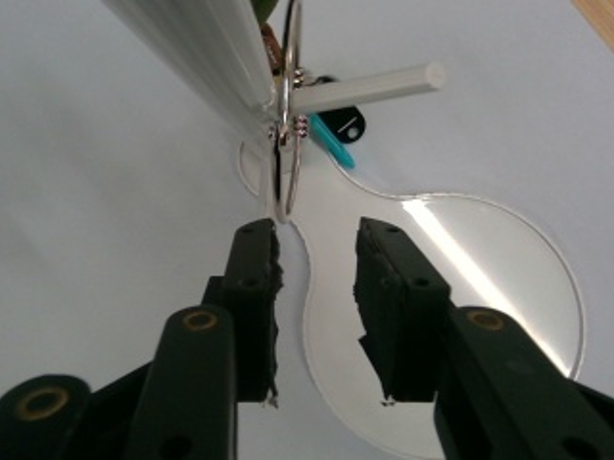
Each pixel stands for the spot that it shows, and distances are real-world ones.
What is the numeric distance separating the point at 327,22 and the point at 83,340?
0.27 meters

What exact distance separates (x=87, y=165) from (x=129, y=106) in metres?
0.05

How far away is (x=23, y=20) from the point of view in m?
0.27

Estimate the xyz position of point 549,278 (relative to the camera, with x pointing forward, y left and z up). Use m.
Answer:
(0.265, -0.148, -0.030)

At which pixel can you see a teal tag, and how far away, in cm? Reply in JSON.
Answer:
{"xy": [334, 148], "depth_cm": 26.1}

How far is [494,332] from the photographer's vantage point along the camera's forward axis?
2.79 inches

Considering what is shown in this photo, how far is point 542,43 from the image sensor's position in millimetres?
261

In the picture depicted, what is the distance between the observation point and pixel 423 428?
10.42 inches

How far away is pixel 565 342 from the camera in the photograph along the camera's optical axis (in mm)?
266

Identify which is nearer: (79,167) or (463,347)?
(463,347)

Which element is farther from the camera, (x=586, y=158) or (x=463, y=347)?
(x=586, y=158)

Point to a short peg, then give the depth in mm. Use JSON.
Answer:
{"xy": [373, 87], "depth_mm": 115}

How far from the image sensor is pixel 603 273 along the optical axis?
0.872 ft

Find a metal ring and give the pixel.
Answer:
[288, 144]

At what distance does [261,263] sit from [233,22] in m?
0.05

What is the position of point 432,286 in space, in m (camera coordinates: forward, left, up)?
(0.077, -0.023, -0.010)

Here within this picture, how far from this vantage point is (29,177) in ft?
0.92

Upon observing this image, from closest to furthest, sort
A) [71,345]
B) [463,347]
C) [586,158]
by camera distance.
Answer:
[463,347] < [586,158] < [71,345]

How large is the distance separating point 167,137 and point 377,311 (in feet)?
0.74

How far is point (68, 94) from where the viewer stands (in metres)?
0.28
